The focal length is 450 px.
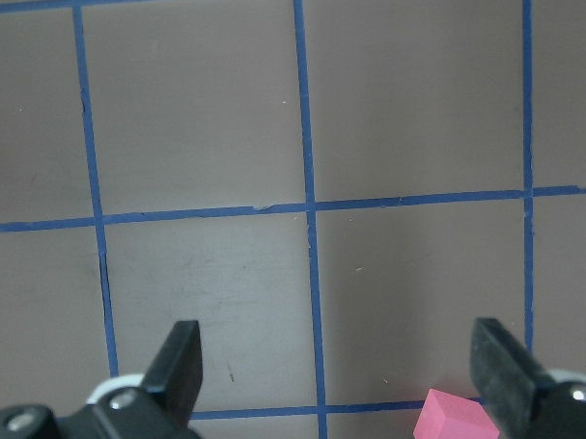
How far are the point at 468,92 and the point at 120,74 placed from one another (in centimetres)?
37.3

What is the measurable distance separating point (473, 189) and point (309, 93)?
206 millimetres

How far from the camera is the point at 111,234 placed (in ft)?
1.666

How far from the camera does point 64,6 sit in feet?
1.584

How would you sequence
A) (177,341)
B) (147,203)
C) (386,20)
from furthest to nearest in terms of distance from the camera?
1. (147,203)
2. (386,20)
3. (177,341)

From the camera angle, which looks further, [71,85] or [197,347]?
[71,85]

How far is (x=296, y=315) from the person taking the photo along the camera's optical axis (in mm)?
510

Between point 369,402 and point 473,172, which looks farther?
point 369,402

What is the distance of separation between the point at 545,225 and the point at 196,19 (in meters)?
0.437

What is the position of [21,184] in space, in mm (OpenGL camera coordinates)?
(-300, 39, -506)

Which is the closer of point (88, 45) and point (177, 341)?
point (177, 341)

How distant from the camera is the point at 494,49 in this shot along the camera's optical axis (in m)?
0.470

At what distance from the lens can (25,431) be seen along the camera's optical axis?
0.090 m

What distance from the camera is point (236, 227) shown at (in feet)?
1.646

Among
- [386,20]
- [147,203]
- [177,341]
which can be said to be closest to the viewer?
[177,341]

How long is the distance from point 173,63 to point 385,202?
0.895 feet

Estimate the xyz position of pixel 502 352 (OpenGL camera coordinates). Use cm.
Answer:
(5.6, -3.5, -11.9)

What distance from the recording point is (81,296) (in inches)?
20.35

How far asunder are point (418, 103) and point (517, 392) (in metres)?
0.413

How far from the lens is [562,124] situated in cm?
47.5

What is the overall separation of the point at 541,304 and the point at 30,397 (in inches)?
23.45

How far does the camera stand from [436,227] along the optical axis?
493mm

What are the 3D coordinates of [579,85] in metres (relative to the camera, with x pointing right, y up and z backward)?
(0.304, 0.143, -0.470)
